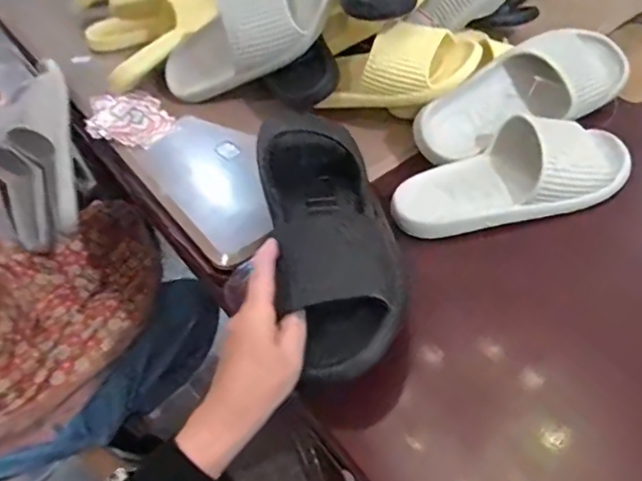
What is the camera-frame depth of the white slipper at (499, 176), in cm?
60.1
